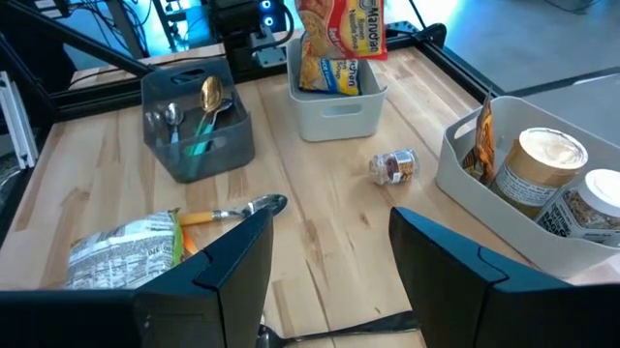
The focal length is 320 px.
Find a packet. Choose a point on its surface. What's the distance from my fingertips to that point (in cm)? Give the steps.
Where the fingertips would meet: pixel (339, 226), depth ≈ 10.9 cm
Packet: pixel (343, 22), depth ≈ 38.2 cm
Forward = object depth − fingertip depth = 38.2 − 10.9 = 27.3 cm
Right of the fingertips ≈ 3.2 cm
Down from the fingertips ≈ -20.1 cm
Total distance = √(forward² + right² + down²) = √(27.3² + 3.2² + (-20.1)²) = 34.1 cm
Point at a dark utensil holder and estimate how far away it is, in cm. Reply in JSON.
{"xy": [170, 85], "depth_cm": 53.1}
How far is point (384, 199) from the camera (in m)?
0.409
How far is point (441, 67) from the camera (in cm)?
60.5
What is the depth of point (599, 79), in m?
1.936
